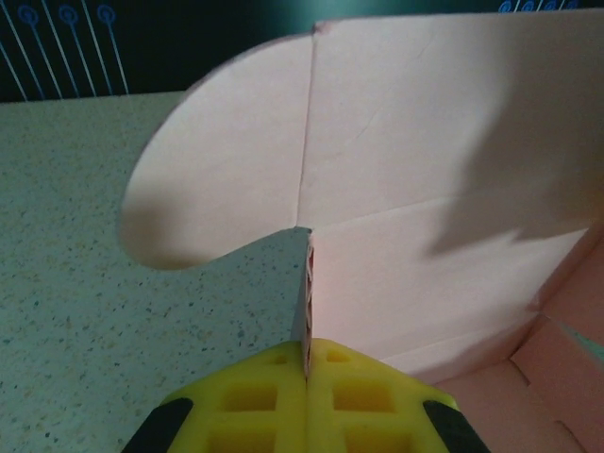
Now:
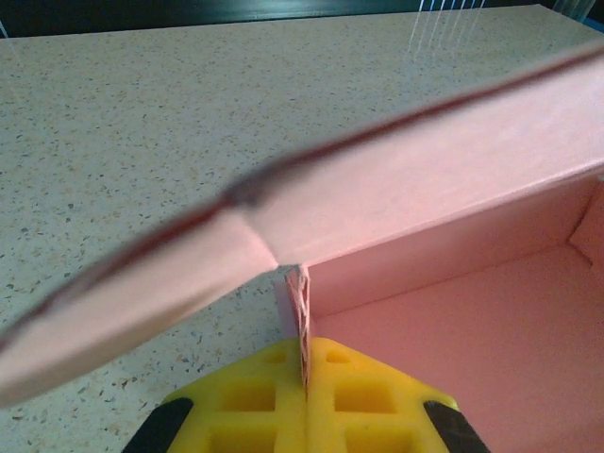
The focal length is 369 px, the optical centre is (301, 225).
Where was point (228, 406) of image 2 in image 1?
on the gripper
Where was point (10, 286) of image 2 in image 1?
[149, 310]
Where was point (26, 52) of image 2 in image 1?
[144, 107]
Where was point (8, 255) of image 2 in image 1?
[144, 283]
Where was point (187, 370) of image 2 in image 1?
hidden
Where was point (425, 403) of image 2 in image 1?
on the gripper
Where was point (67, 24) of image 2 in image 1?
[175, 83]
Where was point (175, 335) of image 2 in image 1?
hidden
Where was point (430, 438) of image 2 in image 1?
on the gripper
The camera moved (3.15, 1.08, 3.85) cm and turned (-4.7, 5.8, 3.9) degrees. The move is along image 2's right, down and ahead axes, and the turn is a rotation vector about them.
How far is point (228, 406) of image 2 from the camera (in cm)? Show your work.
Match in image 1: it moves with the camera, so can't triangulate
Depth ≈ 6.8 cm
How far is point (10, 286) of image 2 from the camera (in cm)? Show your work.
Match in image 1: (149, 310)
Lens distortion: small
Without the rotation = (149, 310) rotated by (4.7, -5.8, -3.9) degrees = (112, 294)
Disparity in x = 112 − 10 = 102 px
Pixels from centre = 112 − 301 = -189 px
Depth = (focal length × move right − pixels from centre × move ahead) ÷ disparity = (369 × 3.15 − (-189) × 3.85) ÷ 102 = (1162.35 − (-727.65)) ÷ 102 = 1890 ÷ 102 = 18.5 cm
